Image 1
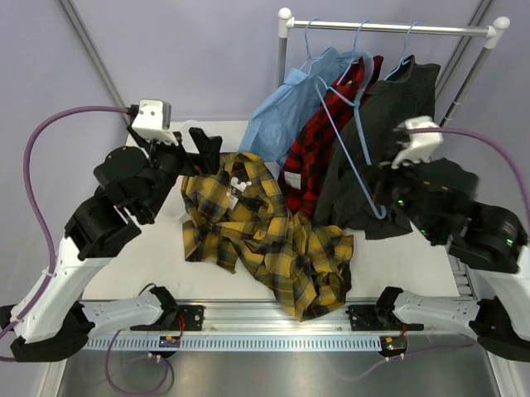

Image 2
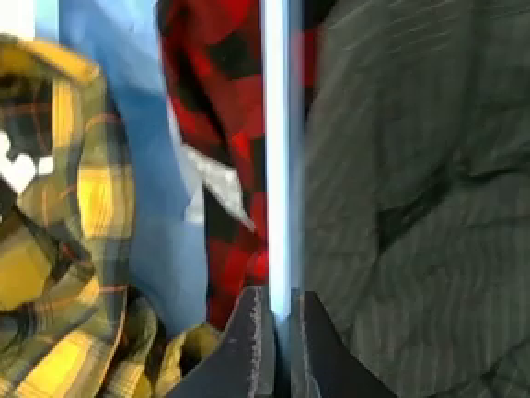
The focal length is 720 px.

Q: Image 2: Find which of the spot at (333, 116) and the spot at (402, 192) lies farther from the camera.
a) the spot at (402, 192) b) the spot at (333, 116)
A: a
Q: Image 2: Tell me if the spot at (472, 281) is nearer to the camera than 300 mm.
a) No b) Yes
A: a
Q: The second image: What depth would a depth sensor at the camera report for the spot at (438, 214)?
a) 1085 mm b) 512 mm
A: b
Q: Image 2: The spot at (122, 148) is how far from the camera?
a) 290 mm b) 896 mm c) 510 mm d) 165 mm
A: c
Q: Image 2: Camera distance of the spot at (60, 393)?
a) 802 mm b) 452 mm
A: b
